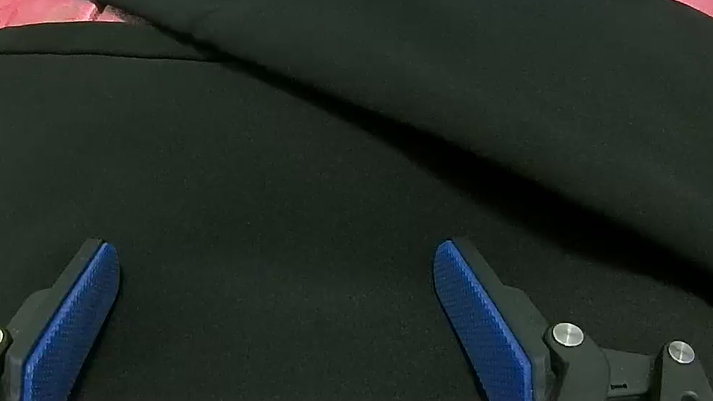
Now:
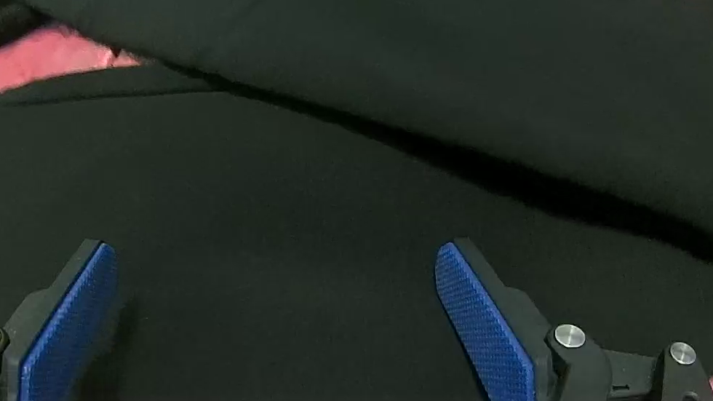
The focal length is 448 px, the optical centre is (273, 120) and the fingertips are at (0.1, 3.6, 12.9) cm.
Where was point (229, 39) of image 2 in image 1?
[229, 9]
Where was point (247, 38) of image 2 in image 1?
[248, 10]
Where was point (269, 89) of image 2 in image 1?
[267, 67]
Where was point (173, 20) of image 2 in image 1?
out of view
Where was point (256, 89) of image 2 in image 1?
[253, 65]
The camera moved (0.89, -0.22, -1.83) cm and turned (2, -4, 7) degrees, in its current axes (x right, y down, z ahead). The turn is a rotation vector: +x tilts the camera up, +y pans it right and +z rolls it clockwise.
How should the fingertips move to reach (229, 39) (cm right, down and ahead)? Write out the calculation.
In image 1: (229, 9)
Lens distortion: small
Without the rotation = (229, 9) rotated by (-2, 4, -7) degrees = (249, 30)
Disparity in x = 249 - 229 = 20 px
Pixels from centre = 249 - 273 = -24 px
Depth = (focal length * move right - pixels from centre * move ahead) / disparity = (448 * 0.89 - (-24) * (-1.83)) / 20 = (398.72 - 43.92) / 20 = 354.8 / 20 = 17.7 cm
Right of the camera = (x - centre x) * depth / focal length = (229 - 273) * 17.7 / 448 = -1.7 cm
Down from the camera = (y - centre y) * depth / focal length = (39 - 120) * 17.7 / 448 = -3.2 cm
Offset = (right, down, depth) - fingertips = (-1.7, -3.2, 17.7) - (0.1, 3.6, 12.9) = (-1.8, -6.8, 4.8) cm
Between the fingers? no
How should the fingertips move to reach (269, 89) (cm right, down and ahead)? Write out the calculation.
In image 1: (267, 67)
Lens distortion: small
Without the rotation = (267, 67) rotated by (-2, 4, -7) degrees = (293, 82)
Disparity in x = 293 - 269 = 24 px
Pixels from centre = 293 - 273 = 20 px
Depth = (focal length * move right - pixels from centre * move ahead) / disparity = (448 * 0.89 - 20 * (-1.83)) / 24 = (398.72 - (-36.6)) / 24 = 435.32 / 24 = 18.1 cm
Right of the camera = (x - centre x) * depth / focal length = (269 - 273) * 18.1 / 448 = -0.2 cm
Down from the camera = (y - centre y) * depth / focal length = (89 - 120) * 18.1 / 448 = -1.3 cm
Offset = (right, down, depth) - fingertips = (-0.2, -1.3, 18.1) - (0.1, 3.6, 12.9) = (-0.3, -4.9, 5.2) cm
Between the fingers? no
